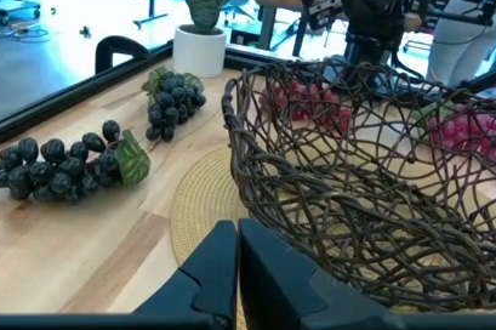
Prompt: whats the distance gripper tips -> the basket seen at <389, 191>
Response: About 37.2 cm

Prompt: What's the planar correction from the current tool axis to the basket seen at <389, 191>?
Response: Right by 19.6 cm, down by 11.2 cm

